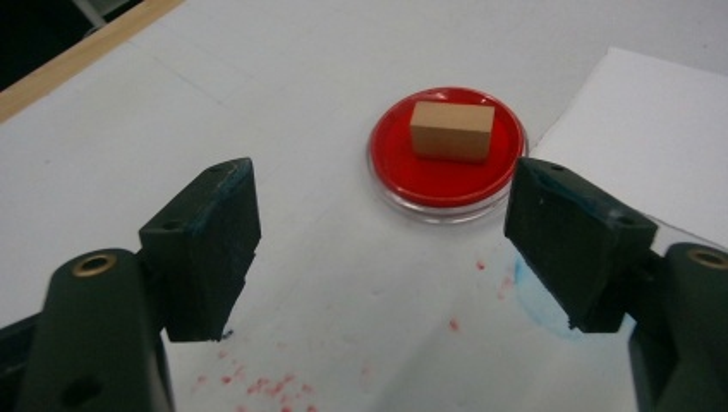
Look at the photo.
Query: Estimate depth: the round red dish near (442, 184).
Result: 17.5 centimeters
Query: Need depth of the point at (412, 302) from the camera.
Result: 16.3 centimeters
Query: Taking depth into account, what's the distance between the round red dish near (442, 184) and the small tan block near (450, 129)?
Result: 2.6 centimeters
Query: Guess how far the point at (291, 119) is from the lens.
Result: 23.8 centimeters
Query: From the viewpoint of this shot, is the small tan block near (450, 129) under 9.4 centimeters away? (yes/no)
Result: no
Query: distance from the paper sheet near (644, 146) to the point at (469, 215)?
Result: 9.4 centimeters
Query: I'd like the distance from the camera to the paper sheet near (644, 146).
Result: 18.1 centimeters
